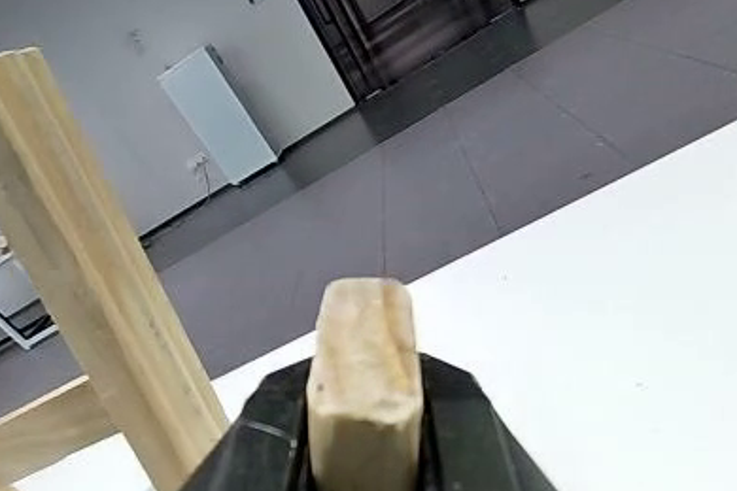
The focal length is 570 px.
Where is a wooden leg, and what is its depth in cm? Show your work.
Location: (80, 289)
Opposite edges: (42, 296), (136, 240)
Span in pixels = √((136 - 42)² + (296 - 240)²) = 109 px
Actual span ≈ 3.2 cm
Depth = focal length · actual span / span in pixels = 570 · 3.2 / 109 = 16.7 cm
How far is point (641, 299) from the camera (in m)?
0.30
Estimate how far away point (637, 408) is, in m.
0.25
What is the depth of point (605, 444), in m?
0.24
